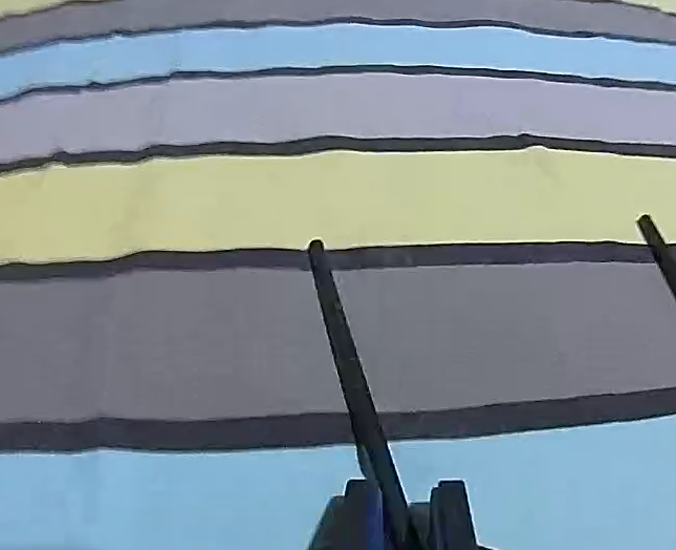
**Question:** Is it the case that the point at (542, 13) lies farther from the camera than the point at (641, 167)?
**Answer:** yes

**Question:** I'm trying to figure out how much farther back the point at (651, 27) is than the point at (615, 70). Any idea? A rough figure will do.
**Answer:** Something like 0.05 m.

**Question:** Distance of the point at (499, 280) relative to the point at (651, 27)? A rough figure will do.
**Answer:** approx 0.23 m

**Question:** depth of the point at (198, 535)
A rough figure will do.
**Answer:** I'd estimate 0.12 m.

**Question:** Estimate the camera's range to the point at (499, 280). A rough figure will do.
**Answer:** About 0.17 m from the camera.

